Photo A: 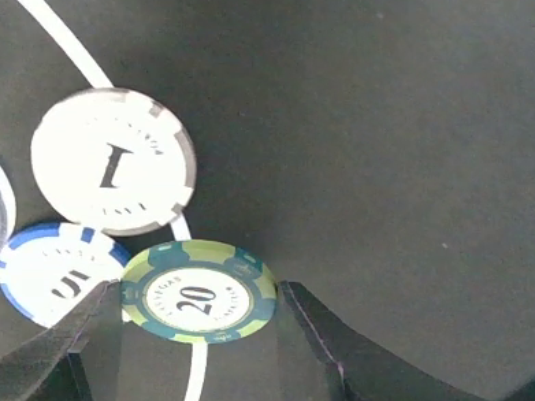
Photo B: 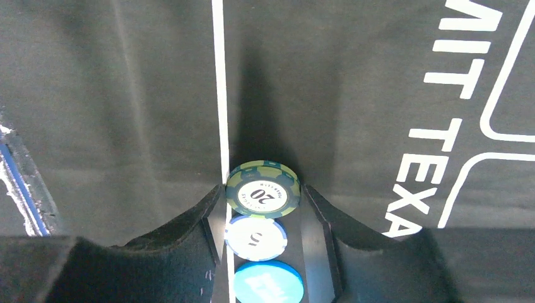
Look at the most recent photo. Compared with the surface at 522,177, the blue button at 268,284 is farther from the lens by 49 mm.
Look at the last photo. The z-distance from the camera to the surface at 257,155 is 148 mm.
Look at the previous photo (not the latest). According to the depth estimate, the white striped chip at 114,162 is 142 mm from the camera.
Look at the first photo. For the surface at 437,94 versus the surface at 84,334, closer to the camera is the surface at 84,334.
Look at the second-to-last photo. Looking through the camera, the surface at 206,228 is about 156 mm away.
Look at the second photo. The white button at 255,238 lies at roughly 173 mm from the camera.
